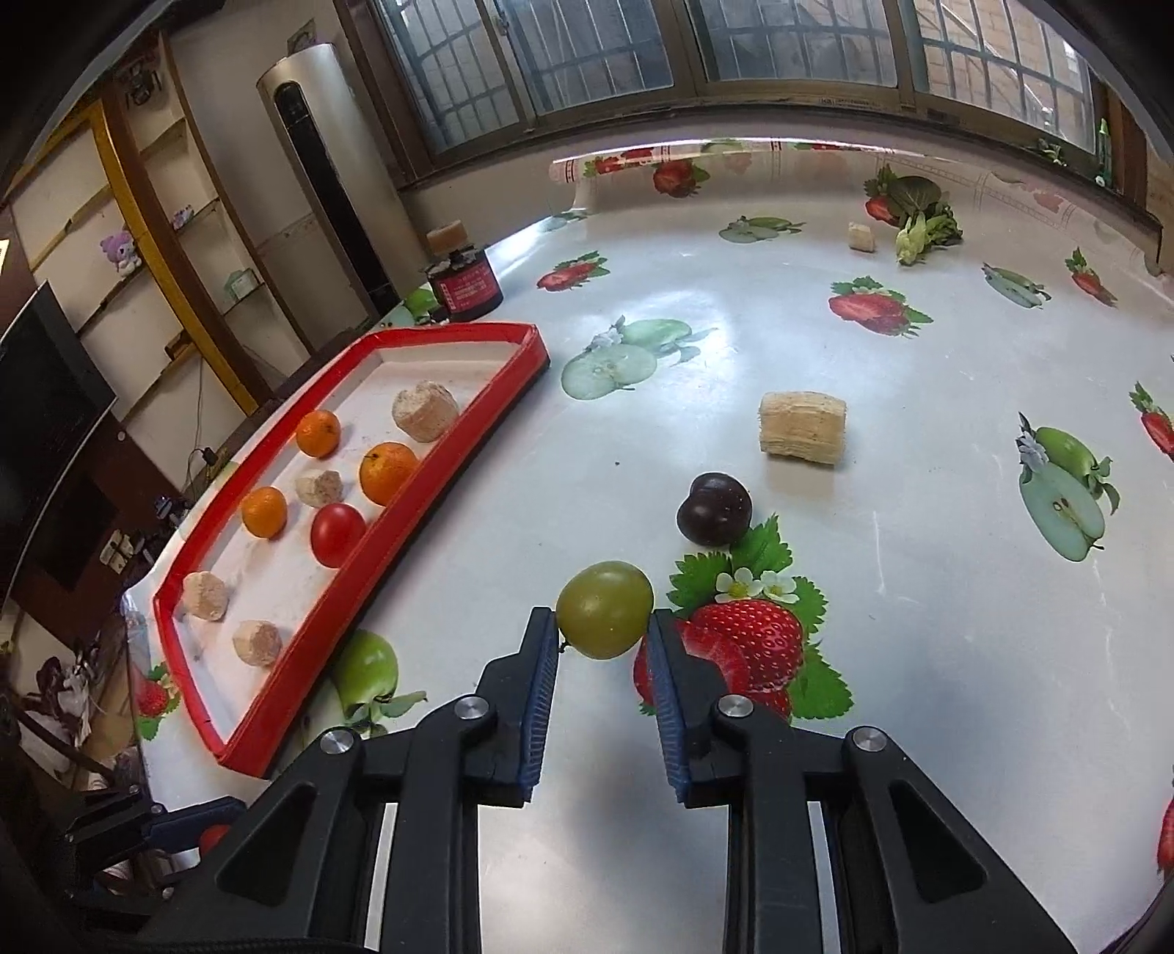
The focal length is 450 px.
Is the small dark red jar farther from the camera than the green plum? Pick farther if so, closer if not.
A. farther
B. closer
A.
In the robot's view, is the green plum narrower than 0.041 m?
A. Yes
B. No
A.
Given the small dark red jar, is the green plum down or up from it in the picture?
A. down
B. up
A.
